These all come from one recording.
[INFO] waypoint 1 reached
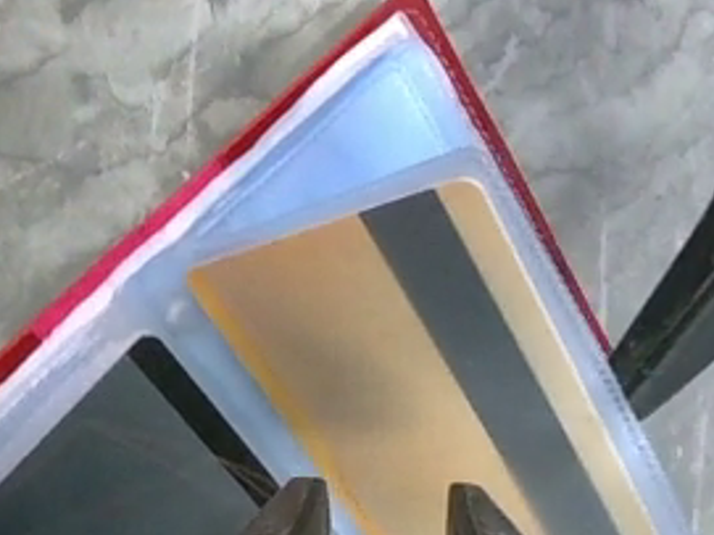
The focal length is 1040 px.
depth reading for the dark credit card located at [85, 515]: 15.1 centimetres
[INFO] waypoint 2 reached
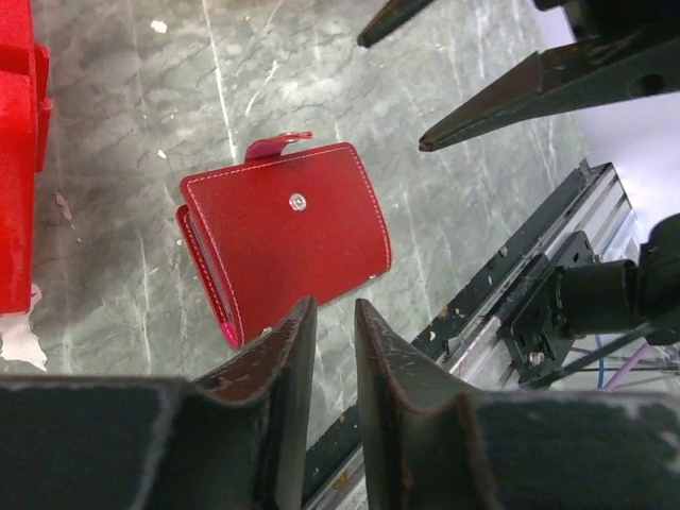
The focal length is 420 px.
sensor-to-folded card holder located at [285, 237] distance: 19.9 centimetres
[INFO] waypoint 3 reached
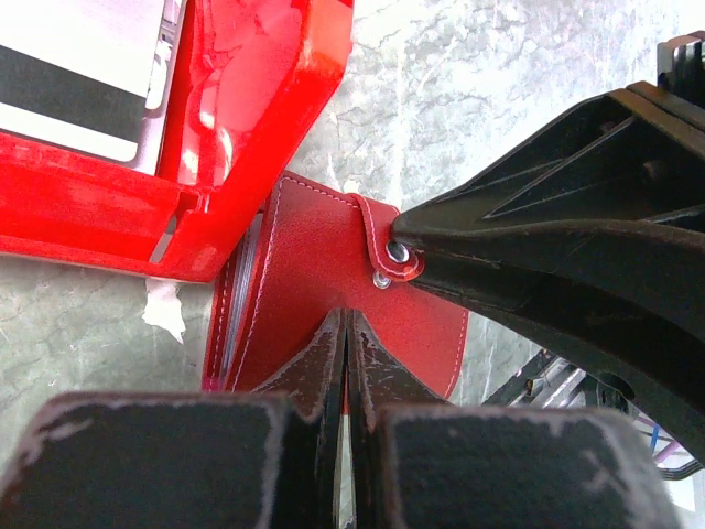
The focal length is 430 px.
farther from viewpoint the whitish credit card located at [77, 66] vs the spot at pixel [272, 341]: the spot at pixel [272, 341]
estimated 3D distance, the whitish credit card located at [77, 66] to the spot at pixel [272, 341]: 9.0 centimetres
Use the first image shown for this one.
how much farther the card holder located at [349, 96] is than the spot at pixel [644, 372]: 3.1 centimetres
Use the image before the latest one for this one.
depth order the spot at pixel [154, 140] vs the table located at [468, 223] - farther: the table located at [468, 223]
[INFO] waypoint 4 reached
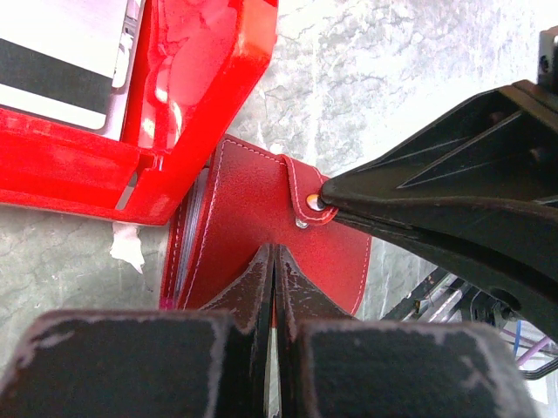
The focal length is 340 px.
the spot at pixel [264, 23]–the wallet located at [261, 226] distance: 8.7 centimetres
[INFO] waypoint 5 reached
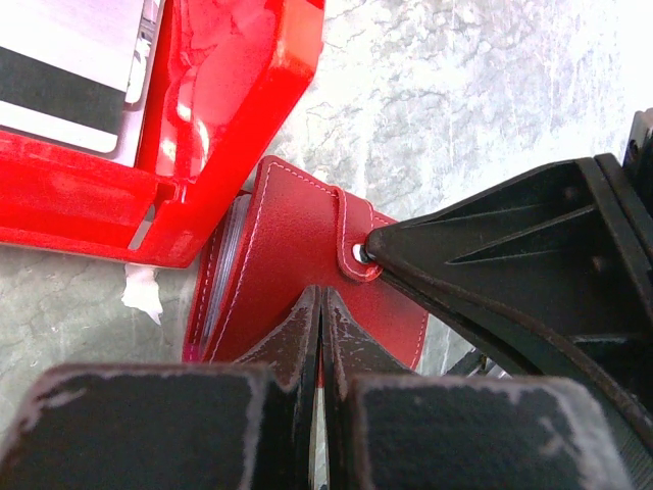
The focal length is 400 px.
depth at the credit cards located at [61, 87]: 10.3 centimetres
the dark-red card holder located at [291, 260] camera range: 14.4 centimetres
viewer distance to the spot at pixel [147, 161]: 12.2 centimetres
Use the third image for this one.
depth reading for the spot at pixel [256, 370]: 13.2 centimetres
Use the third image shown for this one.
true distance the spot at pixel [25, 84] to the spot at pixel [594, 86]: 36.4 centimetres
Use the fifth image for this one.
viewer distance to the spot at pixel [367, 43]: 19.7 centimetres
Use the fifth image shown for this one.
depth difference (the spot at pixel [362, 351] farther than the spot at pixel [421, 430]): 5.6 centimetres
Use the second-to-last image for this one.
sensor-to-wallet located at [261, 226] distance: 14.8 centimetres
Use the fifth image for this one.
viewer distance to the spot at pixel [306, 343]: 9.1 centimetres
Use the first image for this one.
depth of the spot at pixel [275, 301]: 16.1 centimetres
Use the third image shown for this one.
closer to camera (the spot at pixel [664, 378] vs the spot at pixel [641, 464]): the spot at pixel [641, 464]
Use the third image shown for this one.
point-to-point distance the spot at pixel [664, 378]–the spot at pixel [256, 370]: 10.6 centimetres
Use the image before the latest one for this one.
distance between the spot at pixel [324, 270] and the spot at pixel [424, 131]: 7.8 centimetres
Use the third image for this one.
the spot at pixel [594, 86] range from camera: 33.0 centimetres
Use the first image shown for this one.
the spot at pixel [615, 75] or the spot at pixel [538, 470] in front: the spot at pixel [538, 470]
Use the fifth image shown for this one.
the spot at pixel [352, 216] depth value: 15.9 centimetres
